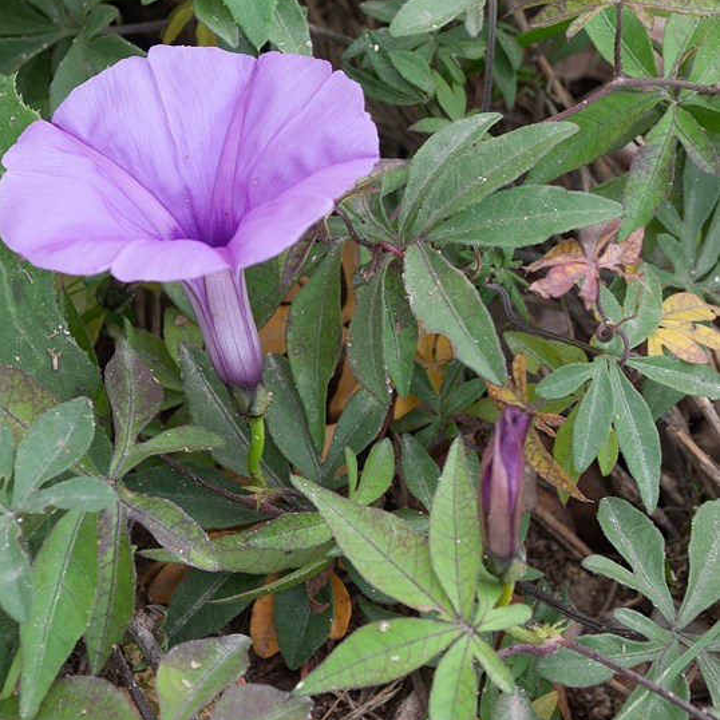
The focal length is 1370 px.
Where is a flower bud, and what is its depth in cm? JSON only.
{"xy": [503, 491], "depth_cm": 24.3}
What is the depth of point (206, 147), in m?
0.288
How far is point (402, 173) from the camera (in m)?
0.288
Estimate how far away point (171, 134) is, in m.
0.287
